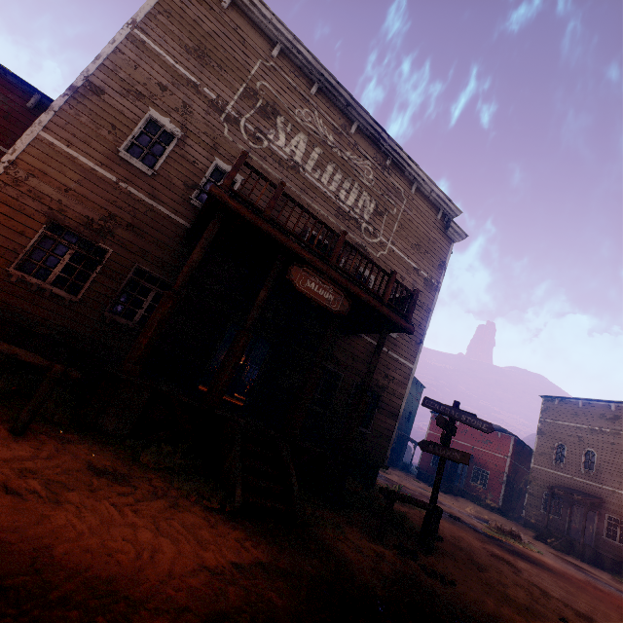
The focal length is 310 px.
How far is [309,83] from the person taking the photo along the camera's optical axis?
1139 centimetres

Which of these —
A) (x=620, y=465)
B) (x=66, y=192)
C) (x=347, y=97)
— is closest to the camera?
(x=66, y=192)

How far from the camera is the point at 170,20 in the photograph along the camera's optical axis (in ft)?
29.7

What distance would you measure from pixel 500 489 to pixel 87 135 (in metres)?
35.8

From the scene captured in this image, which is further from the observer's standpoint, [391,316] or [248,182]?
[248,182]

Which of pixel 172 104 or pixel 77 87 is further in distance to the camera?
pixel 172 104

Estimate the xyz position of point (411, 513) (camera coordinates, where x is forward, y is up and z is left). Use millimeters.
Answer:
(10523, -6824, -3371)

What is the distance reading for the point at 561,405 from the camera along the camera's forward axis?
2670 centimetres

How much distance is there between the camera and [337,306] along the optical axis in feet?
24.1

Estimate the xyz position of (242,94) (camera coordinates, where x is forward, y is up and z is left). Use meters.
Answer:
(10.05, 6.99, 2.22)

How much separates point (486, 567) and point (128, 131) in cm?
1443

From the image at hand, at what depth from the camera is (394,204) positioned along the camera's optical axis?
13172 mm

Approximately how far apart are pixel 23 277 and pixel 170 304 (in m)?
3.95

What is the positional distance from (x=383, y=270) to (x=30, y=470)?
7556mm

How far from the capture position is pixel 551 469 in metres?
25.1

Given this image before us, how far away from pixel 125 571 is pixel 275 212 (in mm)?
9535

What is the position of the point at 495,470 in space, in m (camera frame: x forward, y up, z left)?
(28.25, -14.43, -16.73)

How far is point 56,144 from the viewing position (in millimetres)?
7508

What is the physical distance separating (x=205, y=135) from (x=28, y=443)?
8.85 m

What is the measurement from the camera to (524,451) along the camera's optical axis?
3036 centimetres

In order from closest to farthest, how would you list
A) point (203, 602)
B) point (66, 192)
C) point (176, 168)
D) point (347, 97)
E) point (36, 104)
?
point (203, 602) < point (66, 192) < point (176, 168) < point (36, 104) < point (347, 97)

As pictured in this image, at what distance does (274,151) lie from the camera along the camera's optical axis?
10.5 metres

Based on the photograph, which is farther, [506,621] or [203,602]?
[506,621]
